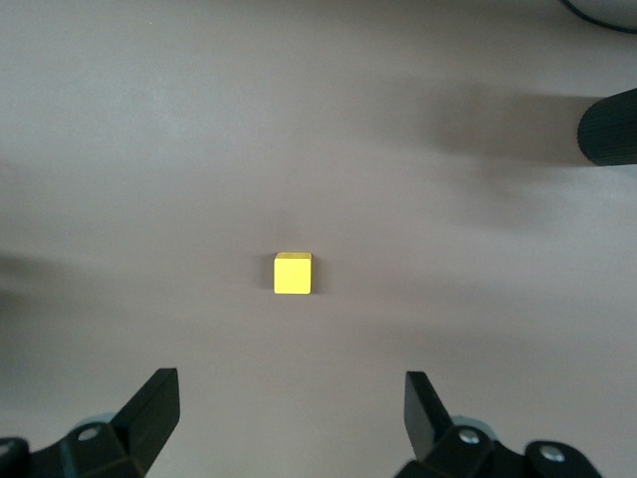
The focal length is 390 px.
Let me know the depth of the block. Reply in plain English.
About 52.4 cm from the camera.
